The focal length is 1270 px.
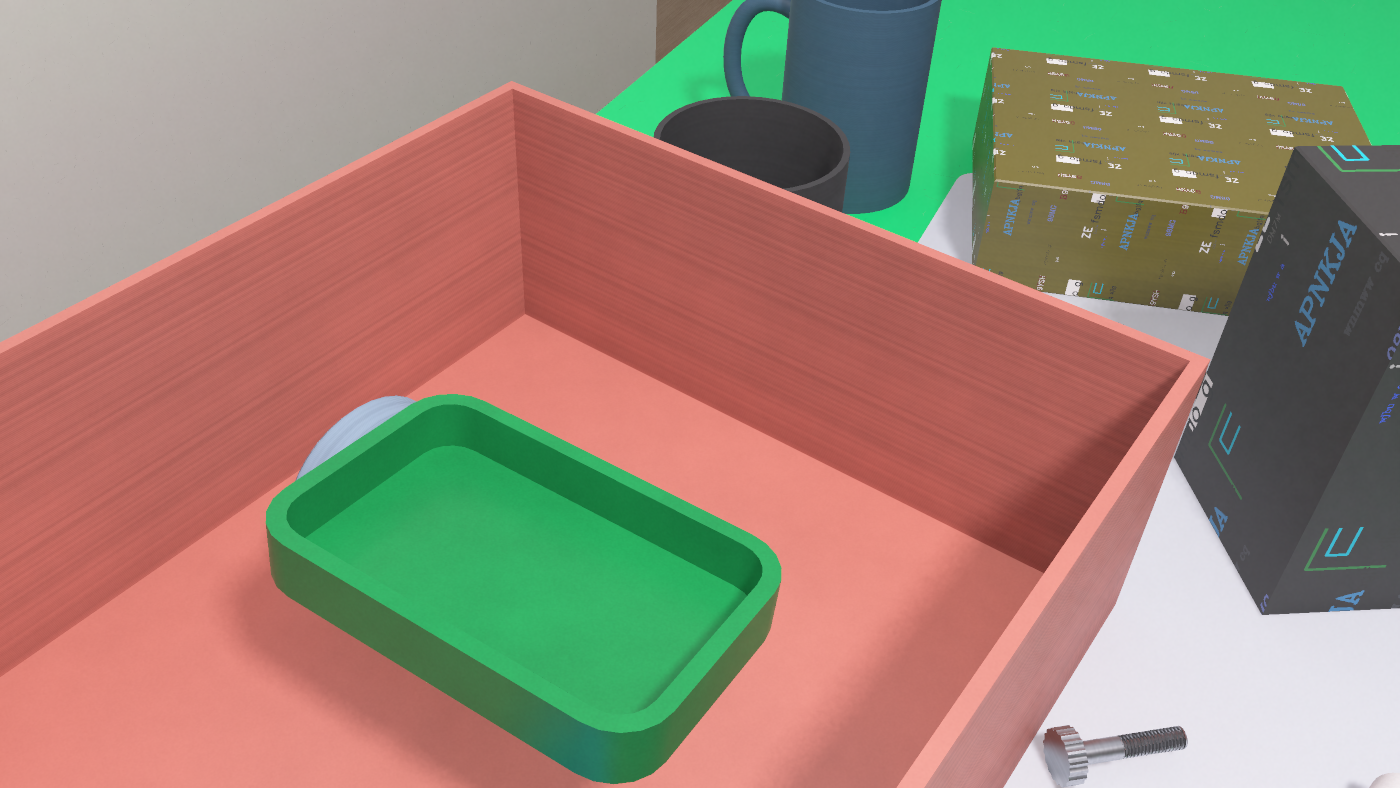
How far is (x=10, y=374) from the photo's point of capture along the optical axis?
1.275 feet

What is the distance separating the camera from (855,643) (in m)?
0.46

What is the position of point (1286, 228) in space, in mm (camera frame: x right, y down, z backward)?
(212, -60, -458)

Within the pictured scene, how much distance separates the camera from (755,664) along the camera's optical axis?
451 mm

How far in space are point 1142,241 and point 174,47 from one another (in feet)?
1.80

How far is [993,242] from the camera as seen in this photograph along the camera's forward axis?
0.63 meters

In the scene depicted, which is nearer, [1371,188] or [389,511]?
[389,511]

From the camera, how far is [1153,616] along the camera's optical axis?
0.48 meters

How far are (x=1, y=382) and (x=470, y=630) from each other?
0.17 metres

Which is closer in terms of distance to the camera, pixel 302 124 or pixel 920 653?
pixel 920 653

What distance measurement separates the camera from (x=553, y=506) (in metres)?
0.40

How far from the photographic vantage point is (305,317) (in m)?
0.48

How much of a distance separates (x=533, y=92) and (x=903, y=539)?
9.37 inches

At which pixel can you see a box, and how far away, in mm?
(1136, 174), 616 mm

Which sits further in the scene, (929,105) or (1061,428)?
(929,105)

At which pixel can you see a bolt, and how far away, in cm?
(1080, 754), 41.1 cm

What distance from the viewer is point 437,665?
0.33 metres

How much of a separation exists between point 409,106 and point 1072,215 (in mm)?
552

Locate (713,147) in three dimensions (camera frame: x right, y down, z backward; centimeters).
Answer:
(0.6, -11.8, -60.9)
